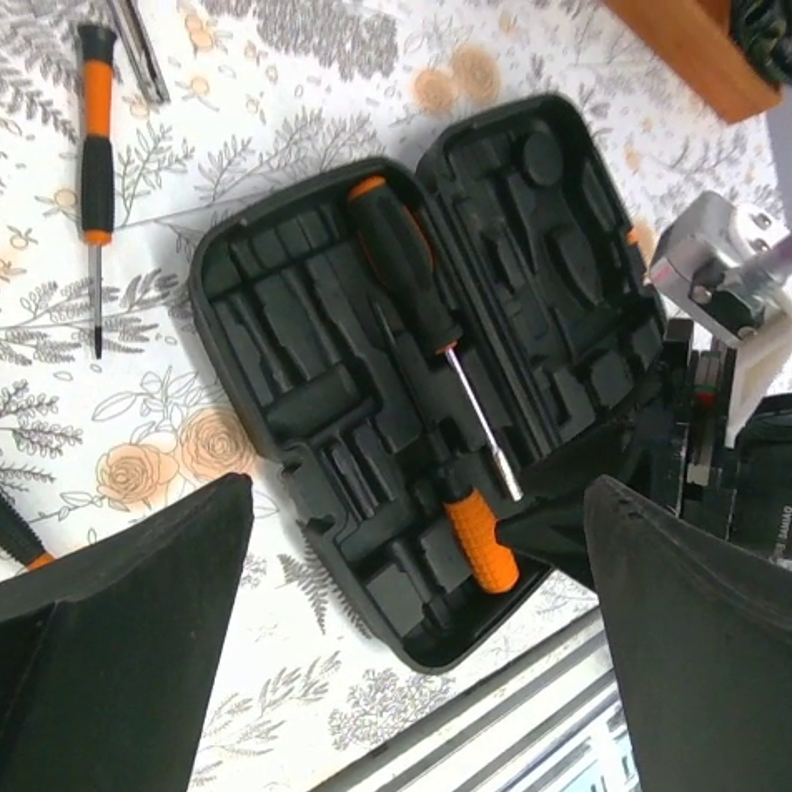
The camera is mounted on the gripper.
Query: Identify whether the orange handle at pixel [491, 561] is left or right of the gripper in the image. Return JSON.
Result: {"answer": "right"}
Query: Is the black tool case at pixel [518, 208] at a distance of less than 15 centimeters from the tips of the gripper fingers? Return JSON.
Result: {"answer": false}
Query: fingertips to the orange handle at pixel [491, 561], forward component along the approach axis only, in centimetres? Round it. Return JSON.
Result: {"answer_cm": 8}
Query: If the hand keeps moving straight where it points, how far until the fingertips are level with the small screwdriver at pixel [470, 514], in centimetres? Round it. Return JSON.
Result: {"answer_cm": 10}
